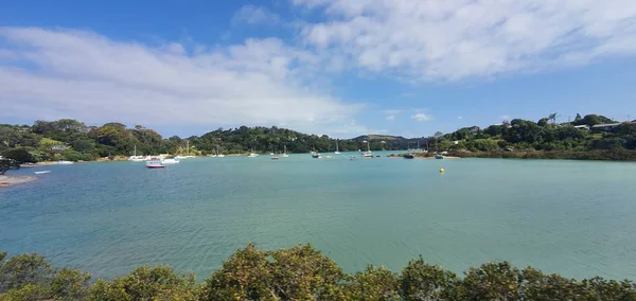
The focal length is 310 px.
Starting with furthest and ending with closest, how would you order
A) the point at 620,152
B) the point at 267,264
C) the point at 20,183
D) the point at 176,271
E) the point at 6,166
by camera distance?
1. the point at 620,152
2. the point at 6,166
3. the point at 20,183
4. the point at 176,271
5. the point at 267,264

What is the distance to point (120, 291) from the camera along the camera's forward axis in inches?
206

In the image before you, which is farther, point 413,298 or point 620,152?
point 620,152

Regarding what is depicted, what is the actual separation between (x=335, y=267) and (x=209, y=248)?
8.96 metres

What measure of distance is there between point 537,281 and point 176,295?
5757 mm

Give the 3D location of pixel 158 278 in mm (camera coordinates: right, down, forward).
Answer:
(-3060, 2450, 5926)

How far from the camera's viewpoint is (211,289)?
5.20m

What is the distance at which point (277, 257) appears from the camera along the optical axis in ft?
18.6

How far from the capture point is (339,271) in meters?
5.89

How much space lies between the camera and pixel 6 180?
42500 mm

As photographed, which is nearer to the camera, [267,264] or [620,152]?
[267,264]

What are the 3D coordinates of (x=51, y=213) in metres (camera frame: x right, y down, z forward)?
(-18.44, 4.36, 21.38)

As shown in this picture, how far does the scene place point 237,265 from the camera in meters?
5.43

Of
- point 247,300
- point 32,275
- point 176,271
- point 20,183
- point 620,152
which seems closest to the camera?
point 247,300

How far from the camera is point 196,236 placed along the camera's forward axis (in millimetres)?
14828

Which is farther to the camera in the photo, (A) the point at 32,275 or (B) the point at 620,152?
(B) the point at 620,152

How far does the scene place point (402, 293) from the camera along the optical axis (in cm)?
542

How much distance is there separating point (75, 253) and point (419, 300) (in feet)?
46.6

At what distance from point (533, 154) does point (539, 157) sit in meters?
1.75

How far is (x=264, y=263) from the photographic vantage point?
562 centimetres

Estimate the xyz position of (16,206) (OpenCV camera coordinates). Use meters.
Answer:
(-24.26, 4.48, 24.86)

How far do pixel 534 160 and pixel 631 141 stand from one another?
19161mm

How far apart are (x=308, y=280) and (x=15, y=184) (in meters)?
52.2
